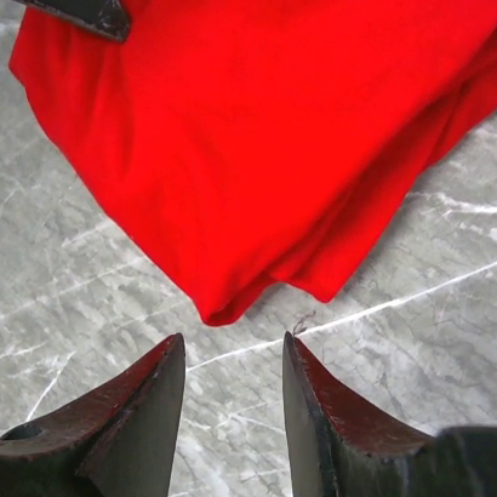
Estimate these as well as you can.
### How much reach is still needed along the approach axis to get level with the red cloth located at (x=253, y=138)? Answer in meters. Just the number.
0.122

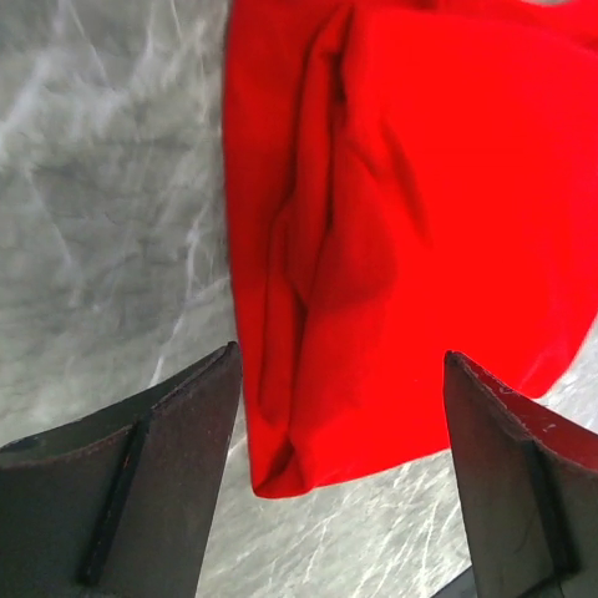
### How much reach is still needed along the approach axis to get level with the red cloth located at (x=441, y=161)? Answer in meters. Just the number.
0.062

